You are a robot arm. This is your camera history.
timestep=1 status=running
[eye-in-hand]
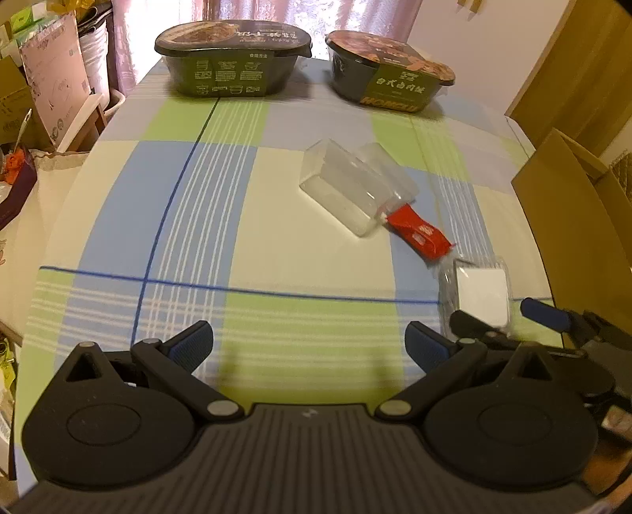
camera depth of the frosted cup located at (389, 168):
333mm
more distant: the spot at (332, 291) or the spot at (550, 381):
the spot at (332, 291)
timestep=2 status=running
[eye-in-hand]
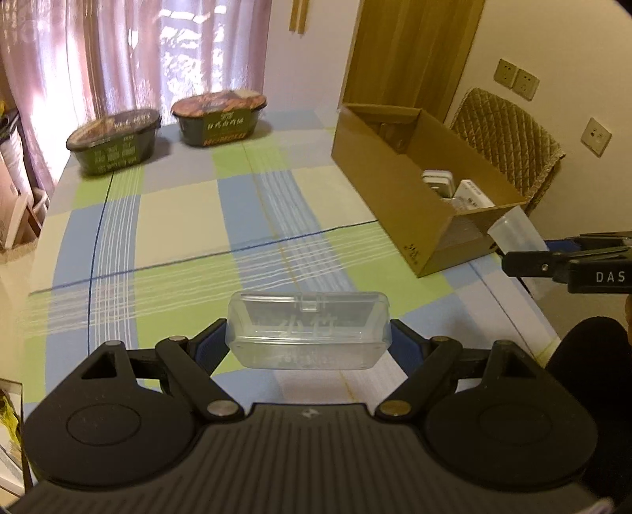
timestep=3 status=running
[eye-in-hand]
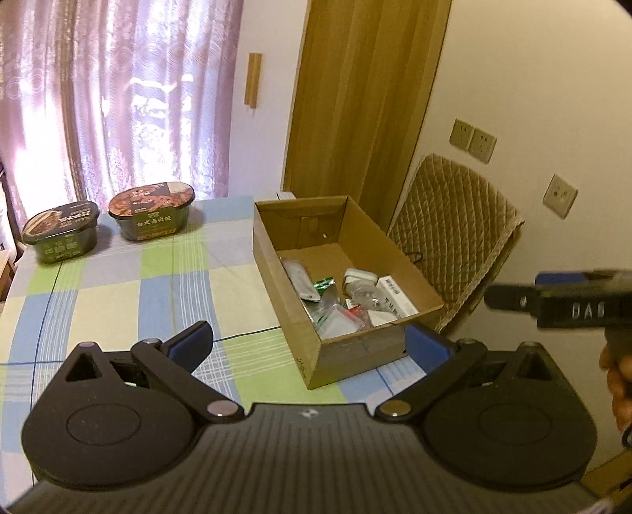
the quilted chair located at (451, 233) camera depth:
848mm
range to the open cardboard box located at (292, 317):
421mm
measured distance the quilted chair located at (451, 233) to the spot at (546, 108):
491mm
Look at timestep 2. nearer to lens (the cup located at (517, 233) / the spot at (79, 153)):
the cup located at (517, 233)
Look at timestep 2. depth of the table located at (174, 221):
430mm
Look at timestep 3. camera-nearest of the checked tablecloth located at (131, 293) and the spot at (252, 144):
the checked tablecloth located at (131, 293)
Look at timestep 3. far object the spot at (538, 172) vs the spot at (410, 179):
the spot at (410, 179)
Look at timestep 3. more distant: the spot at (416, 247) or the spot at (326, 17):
the spot at (416, 247)
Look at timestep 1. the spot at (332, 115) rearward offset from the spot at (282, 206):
92mm
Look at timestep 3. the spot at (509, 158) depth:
681mm
